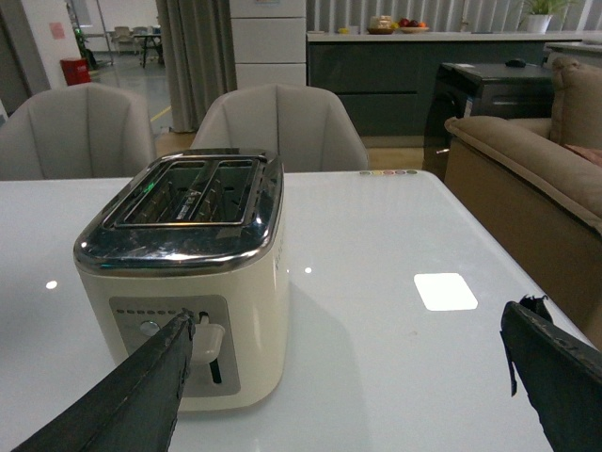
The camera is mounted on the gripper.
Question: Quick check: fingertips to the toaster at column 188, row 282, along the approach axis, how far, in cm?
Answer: 12.6cm

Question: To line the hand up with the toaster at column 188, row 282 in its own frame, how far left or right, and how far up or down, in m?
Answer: left by 0.085m, down by 0.087m

